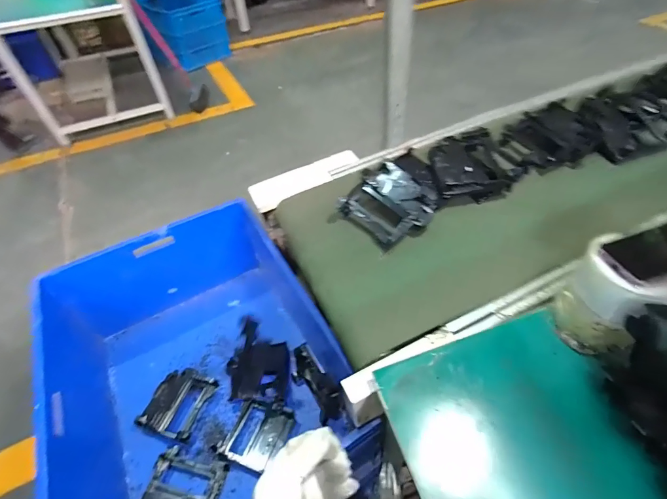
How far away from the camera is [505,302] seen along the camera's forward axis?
0.69 m

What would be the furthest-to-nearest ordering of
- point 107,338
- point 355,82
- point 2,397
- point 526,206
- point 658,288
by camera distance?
point 355,82 > point 2,397 > point 107,338 > point 526,206 > point 658,288

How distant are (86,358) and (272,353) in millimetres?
554

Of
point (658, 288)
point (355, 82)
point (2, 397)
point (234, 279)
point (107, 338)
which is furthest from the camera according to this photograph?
point (355, 82)

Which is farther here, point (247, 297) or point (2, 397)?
point (2, 397)

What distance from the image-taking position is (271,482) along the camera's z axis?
0.40m

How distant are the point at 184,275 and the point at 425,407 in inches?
37.65

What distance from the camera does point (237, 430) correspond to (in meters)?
1.03

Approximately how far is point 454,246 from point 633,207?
0.39m

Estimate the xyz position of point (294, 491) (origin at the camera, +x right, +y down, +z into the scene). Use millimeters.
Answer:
(-40, 254, 398)

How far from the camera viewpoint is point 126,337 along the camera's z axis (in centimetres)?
121.8

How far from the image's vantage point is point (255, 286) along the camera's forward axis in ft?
4.47

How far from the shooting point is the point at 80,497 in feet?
2.76

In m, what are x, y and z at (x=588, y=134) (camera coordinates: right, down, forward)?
(0.631, -0.286, 0.880)

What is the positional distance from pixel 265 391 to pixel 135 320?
1.662 ft

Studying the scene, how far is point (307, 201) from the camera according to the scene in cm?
94.9

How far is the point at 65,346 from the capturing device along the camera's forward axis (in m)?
1.09

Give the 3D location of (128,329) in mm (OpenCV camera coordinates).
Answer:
(-655, 254, 1225)

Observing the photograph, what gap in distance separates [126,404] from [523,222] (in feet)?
3.87

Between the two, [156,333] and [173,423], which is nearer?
[173,423]

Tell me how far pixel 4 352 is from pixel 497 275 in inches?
77.29

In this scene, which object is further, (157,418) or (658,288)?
(157,418)

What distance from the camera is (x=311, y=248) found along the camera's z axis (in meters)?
0.83
